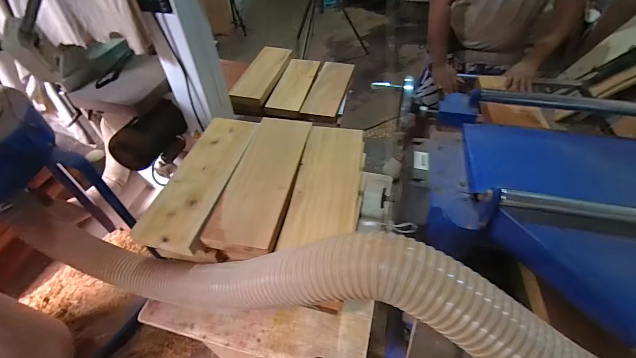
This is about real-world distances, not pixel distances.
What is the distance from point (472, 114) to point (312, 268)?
59.7 cm

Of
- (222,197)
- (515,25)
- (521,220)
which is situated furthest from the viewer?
(515,25)

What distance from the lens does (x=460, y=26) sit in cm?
143.4

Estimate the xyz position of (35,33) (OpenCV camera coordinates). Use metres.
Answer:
(-0.584, -0.302, 0.651)

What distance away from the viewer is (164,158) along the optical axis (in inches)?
56.96

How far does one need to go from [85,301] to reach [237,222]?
1136 mm

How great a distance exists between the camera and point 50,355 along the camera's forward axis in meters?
1.188

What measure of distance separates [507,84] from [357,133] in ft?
2.125

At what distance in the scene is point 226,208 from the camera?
34.43 inches

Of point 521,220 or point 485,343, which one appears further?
point 521,220

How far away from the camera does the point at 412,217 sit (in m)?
0.765

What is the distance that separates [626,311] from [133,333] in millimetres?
1651

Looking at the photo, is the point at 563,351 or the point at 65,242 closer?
the point at 563,351

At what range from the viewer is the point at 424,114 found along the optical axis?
34.11 inches

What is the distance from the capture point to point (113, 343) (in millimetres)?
1348

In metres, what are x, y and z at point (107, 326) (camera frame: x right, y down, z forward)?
(-0.928, 0.649, 1.387)

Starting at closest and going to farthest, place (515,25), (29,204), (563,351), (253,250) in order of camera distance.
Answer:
(563,351) < (253,250) < (29,204) < (515,25)

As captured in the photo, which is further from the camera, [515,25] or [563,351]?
[515,25]

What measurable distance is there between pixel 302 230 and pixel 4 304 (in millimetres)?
1058

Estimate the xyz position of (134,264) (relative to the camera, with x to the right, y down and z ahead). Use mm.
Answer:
(-566, 264, 970)

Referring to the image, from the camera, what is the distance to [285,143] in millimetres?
1034

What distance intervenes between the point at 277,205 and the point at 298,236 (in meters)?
0.114

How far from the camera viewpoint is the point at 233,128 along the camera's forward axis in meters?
1.106
